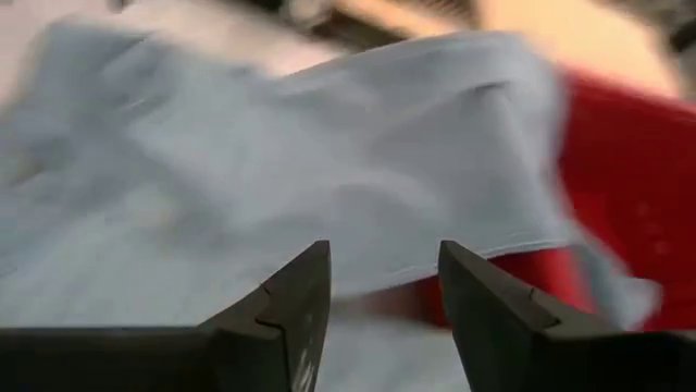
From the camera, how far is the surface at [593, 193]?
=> It's roughly 458 mm from the lens.
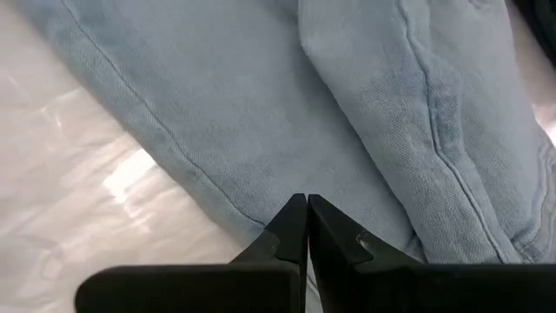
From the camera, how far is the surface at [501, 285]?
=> It's roughly 35 mm from the lens.
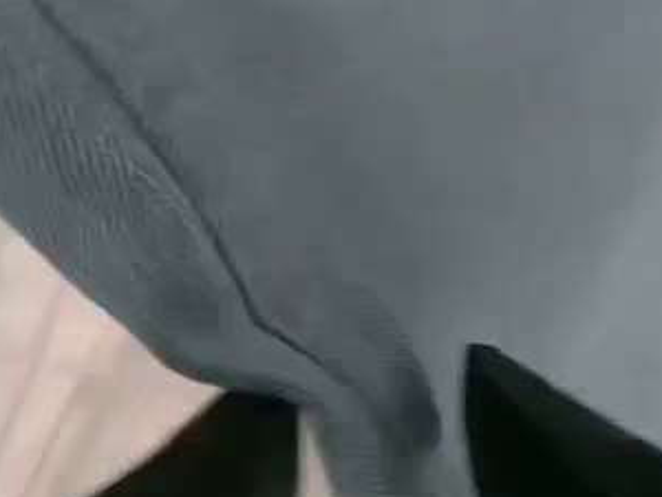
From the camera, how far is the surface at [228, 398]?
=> It's roughly 100 mm from the lens.
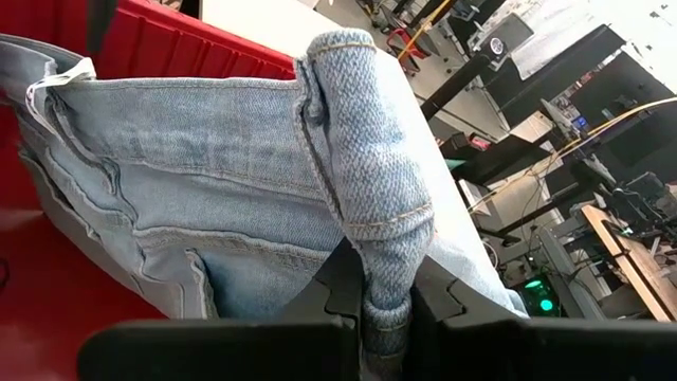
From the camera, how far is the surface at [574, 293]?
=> It's roughly 1876 mm from the lens.
